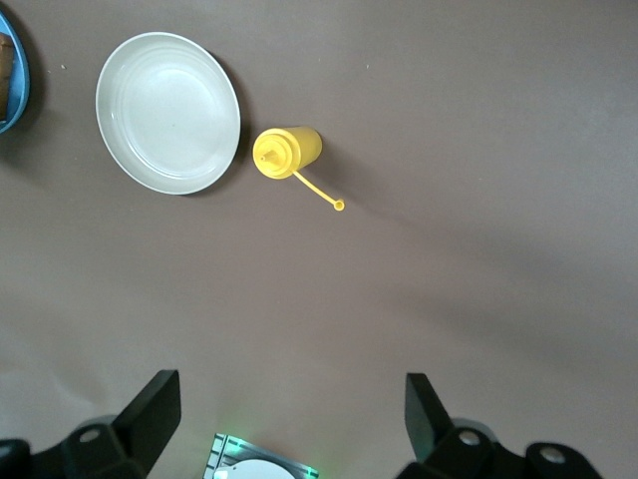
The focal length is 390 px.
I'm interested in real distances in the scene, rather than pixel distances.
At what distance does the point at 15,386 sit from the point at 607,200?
3.366ft

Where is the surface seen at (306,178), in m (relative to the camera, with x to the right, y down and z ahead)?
(-0.019, -0.082, 0.507)

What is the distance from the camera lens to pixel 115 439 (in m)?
0.107

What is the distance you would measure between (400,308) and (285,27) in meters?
0.391

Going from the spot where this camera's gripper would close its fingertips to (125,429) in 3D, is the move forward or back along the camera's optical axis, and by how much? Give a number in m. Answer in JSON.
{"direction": "back", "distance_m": 0.051}

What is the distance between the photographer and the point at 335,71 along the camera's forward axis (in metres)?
0.459

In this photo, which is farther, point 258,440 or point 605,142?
point 258,440

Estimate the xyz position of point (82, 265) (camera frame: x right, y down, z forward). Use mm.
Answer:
(-388, 40, 622)

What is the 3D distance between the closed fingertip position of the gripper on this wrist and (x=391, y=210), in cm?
36.4

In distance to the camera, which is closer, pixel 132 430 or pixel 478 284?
pixel 132 430

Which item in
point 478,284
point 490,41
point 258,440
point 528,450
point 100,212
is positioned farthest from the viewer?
point 258,440

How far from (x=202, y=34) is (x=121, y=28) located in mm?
113

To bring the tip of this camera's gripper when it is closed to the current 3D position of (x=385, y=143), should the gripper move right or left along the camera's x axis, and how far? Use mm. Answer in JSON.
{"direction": "right", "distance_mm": 89}

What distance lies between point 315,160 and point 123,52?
27.4 centimetres

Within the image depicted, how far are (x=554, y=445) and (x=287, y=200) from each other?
0.450 meters

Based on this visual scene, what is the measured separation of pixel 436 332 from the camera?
544 mm

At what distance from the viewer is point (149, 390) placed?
13.0 cm

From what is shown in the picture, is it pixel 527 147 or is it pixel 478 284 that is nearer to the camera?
pixel 527 147

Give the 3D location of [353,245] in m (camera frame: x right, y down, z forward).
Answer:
(0.043, 0.007, 0.525)

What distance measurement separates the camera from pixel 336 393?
610 mm

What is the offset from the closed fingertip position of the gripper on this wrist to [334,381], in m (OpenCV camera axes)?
(0.031, 0.160, 0.439)

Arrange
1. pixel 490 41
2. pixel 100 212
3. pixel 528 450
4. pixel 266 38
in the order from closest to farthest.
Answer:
pixel 528 450 < pixel 490 41 < pixel 266 38 < pixel 100 212

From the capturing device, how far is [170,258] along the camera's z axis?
1.925 ft

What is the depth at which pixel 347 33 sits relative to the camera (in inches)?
17.49

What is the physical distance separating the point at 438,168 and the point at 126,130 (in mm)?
417

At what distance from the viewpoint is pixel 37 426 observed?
2.508 ft

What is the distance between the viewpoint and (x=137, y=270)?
605mm
